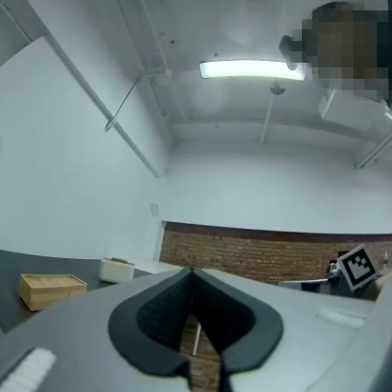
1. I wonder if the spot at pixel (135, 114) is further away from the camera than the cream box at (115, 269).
yep
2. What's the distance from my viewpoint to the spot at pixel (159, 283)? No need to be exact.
8 cm
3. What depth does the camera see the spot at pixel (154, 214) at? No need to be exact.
204 cm
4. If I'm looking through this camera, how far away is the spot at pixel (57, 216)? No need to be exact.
76 cm
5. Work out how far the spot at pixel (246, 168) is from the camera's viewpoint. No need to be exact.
215 cm
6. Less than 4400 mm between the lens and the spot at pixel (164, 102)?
yep
